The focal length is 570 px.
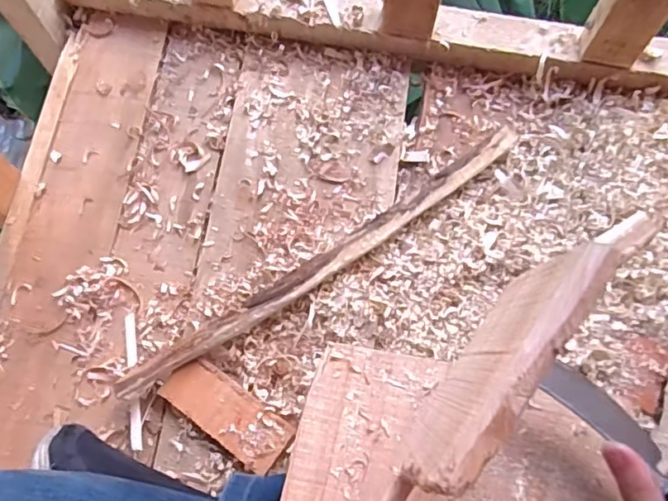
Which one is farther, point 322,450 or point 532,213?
point 532,213

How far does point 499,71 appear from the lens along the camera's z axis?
0.596 m

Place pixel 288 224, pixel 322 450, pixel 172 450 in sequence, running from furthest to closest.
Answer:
pixel 288 224 → pixel 172 450 → pixel 322 450

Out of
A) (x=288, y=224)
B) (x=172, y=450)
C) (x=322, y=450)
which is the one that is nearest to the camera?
(x=322, y=450)

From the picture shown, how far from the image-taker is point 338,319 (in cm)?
52.2

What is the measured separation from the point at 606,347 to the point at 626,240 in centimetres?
10.5

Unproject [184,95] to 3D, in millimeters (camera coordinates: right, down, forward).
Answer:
(-155, -161, 591)

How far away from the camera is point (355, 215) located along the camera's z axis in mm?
556

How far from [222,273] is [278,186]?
0.102 meters

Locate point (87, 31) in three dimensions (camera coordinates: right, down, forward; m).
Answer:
(-0.263, -0.233, 0.606)

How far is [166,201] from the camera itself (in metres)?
0.561

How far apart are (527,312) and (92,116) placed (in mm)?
473

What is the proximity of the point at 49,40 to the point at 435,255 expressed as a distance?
457mm

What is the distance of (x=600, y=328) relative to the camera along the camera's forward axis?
51.1 centimetres

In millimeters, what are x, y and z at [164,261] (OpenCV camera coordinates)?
(-162, 11, 546)

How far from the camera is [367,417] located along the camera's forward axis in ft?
1.145

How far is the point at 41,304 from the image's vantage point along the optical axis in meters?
0.529

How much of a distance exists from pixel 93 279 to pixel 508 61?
464mm

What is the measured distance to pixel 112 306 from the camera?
1.737 ft

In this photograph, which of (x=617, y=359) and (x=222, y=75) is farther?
(x=222, y=75)

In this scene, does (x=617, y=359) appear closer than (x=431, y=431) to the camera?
No

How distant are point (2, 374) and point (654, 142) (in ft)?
2.176

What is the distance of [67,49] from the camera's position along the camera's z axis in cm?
60.4
